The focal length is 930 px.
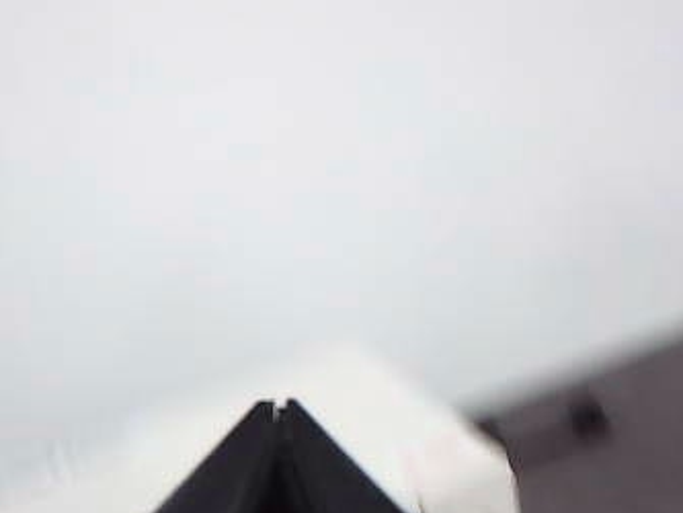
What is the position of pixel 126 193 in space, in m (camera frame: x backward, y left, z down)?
(-0.820, 0.192, -0.056)

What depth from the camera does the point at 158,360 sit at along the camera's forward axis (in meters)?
0.877

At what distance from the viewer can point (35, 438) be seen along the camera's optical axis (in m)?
0.847

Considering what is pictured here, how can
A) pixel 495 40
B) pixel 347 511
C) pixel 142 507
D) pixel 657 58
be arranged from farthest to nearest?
pixel 657 58, pixel 495 40, pixel 142 507, pixel 347 511

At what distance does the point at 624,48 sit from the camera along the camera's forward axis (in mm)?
1004

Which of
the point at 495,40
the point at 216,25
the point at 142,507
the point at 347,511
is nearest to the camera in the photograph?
the point at 347,511

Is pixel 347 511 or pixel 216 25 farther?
pixel 216 25

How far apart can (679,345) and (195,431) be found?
669 mm

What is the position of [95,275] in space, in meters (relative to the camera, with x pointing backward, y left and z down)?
(-0.829, 0.223, 0.018)

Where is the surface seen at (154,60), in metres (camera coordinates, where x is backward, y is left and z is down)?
(-0.796, 0.162, -0.170)

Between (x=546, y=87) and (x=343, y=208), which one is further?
(x=546, y=87)

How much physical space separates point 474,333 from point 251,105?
14.39 inches

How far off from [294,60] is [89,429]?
395 millimetres

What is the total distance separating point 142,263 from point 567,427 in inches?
18.36

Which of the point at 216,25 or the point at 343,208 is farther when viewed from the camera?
the point at 343,208

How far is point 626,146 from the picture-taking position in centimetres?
104.3

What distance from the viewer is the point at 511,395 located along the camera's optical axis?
1.051 metres

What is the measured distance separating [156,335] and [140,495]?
30.4 centimetres

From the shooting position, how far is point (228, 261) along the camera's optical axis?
881 mm

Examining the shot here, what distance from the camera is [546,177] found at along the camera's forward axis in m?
1.009

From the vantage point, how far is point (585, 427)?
3.199 ft

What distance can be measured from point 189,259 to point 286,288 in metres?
0.105

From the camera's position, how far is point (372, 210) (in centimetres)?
93.1
